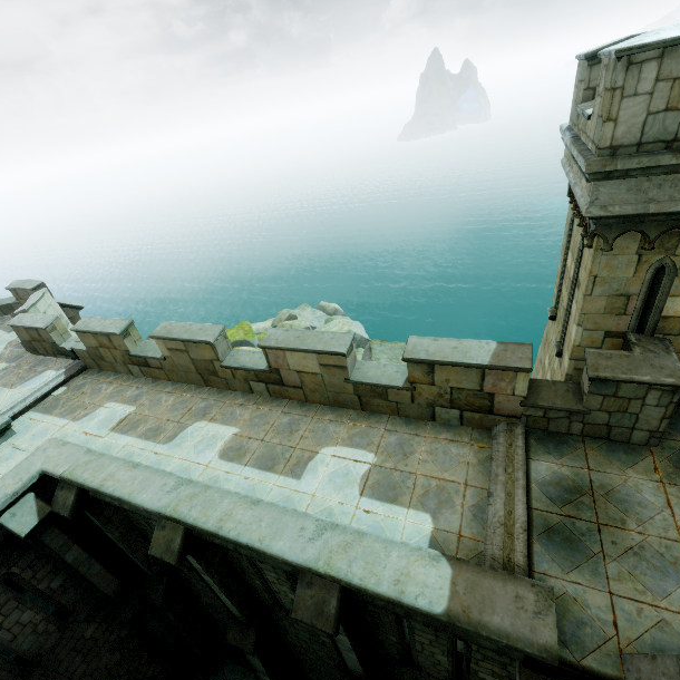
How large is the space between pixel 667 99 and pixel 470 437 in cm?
602

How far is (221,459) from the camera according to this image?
8.20 metres

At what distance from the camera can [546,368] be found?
970cm

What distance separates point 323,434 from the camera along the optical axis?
831 centimetres

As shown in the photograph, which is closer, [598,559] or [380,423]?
[598,559]

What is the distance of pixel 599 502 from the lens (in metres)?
5.77

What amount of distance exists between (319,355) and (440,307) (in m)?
49.9

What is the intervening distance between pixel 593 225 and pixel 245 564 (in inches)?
369

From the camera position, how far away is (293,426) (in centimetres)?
869

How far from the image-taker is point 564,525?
18.2 feet

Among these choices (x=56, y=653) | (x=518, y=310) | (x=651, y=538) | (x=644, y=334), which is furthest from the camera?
(x=518, y=310)

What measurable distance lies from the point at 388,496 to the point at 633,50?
24.3 ft

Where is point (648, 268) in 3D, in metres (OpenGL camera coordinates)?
(5.05, 1.17, -5.95)

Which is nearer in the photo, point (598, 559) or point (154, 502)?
point (598, 559)

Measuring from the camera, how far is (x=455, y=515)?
20.4ft

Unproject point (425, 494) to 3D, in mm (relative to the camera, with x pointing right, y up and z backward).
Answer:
(1591, -2893, -6643)

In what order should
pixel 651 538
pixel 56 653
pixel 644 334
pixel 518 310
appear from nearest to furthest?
pixel 651 538, pixel 644 334, pixel 56 653, pixel 518 310

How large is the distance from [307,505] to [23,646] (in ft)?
27.1

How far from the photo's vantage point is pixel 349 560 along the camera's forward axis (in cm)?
533

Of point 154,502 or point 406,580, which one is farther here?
point 154,502

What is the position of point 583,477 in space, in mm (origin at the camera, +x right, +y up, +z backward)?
(4179, -2370, -6148)

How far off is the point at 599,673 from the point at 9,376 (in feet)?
57.8

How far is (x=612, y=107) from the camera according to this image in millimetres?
4879
